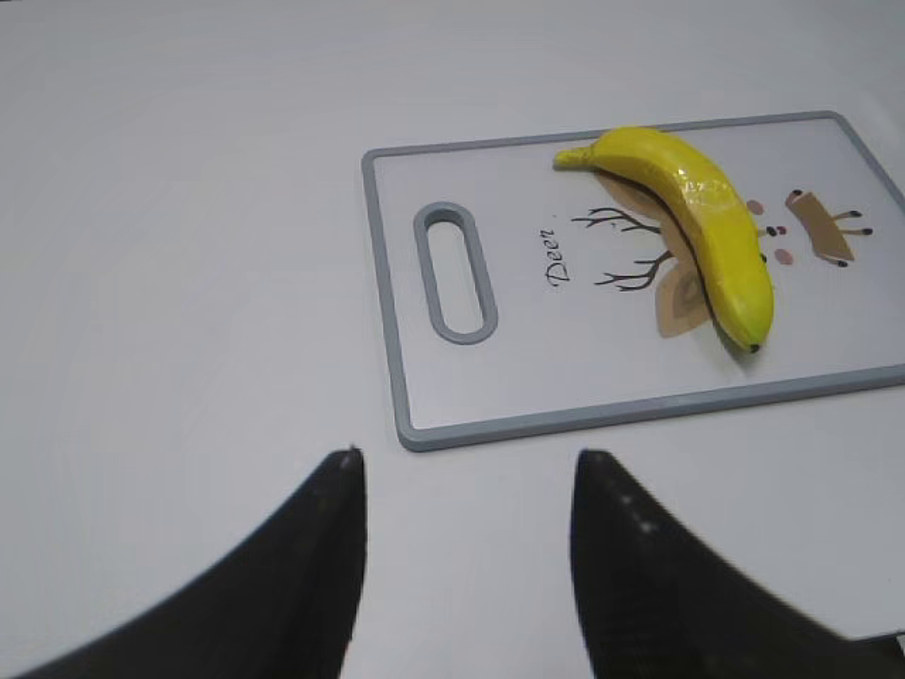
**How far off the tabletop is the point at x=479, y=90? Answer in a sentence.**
Relative to the tabletop, the height of the point at x=479, y=90 is 0 centimetres.

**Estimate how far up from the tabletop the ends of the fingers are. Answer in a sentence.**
The fingertips are 23 centimetres off the tabletop.

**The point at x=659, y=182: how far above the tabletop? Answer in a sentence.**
Measured up from the tabletop, the point at x=659, y=182 is at 3 centimetres.

